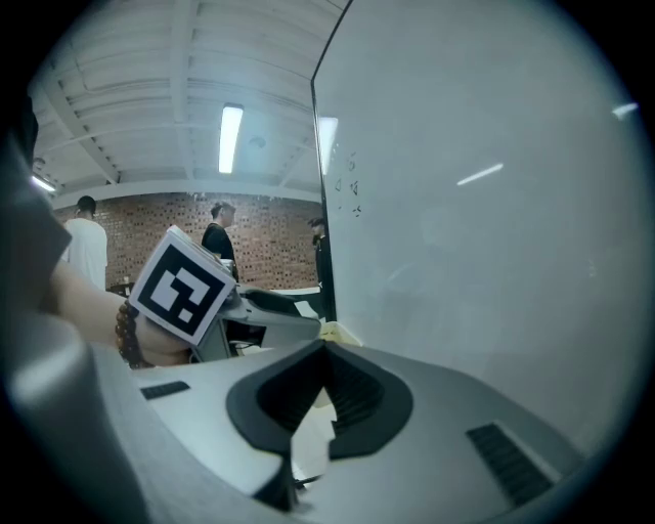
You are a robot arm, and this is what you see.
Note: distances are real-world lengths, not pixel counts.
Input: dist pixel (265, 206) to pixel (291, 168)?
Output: Approximately 87.1 centimetres.
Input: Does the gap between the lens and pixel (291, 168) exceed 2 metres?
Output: Yes.
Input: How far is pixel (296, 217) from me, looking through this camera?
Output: Approximately 317.8 centimetres.
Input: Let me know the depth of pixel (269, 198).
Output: Approximately 286.4 centimetres.
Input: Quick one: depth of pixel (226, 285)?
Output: Approximately 10.4 centimetres.
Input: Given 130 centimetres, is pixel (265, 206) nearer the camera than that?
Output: No.
